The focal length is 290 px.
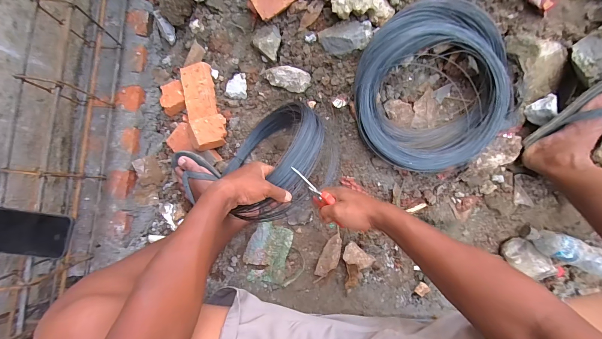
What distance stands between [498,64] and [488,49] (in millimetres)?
36

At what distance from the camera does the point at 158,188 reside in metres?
0.81

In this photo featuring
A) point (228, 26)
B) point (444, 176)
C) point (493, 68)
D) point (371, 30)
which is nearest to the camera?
point (493, 68)

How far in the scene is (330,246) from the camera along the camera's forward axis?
75.5 cm

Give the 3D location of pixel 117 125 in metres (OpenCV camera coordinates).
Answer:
(-0.483, -0.117, 0.775)

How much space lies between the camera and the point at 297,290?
2.511 ft

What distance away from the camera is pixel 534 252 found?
2.340 ft

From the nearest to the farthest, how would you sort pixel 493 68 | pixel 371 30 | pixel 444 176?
pixel 493 68 → pixel 371 30 → pixel 444 176

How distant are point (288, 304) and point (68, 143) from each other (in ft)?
2.27

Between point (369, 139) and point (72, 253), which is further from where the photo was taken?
point (72, 253)

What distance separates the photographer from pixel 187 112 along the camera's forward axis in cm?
79.9

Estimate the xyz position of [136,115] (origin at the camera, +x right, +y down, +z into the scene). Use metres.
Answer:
(-0.441, -0.144, 0.787)

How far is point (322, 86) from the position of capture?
714 mm

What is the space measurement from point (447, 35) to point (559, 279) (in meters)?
0.69

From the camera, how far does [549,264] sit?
2.308ft

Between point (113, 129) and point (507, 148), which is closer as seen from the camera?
point (507, 148)

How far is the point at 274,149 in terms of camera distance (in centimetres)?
76.8

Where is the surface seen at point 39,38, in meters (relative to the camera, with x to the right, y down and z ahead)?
(-0.595, -0.298, 0.668)

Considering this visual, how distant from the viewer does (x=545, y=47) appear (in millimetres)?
583

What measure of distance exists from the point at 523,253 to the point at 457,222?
17.6 cm

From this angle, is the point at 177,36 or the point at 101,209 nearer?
the point at 101,209

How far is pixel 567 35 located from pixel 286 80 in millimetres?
609

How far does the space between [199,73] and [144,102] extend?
6.94 inches
